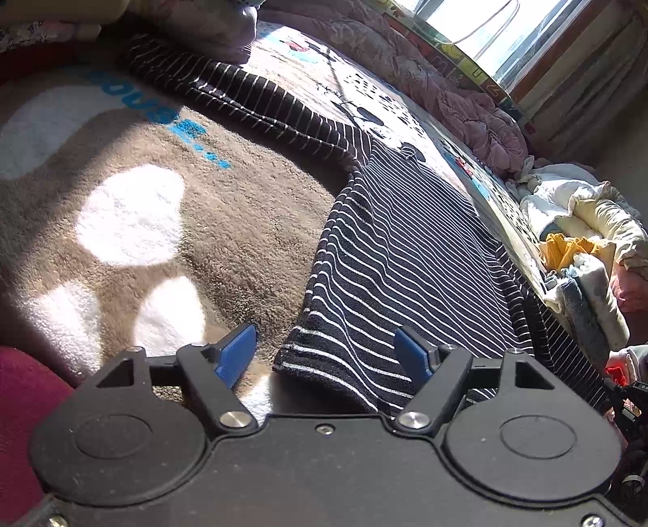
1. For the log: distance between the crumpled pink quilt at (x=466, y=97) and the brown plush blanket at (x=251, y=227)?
around 178.5 cm
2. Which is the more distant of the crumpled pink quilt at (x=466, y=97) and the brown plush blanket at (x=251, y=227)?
the crumpled pink quilt
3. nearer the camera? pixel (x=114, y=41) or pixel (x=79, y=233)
pixel (x=79, y=233)
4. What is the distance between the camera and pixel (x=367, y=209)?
around 26.3 cm
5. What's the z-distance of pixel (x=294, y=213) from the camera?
around 22.4 cm
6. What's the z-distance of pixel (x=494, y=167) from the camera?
around 130.5 cm
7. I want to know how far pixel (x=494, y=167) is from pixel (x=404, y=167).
around 121.7 cm
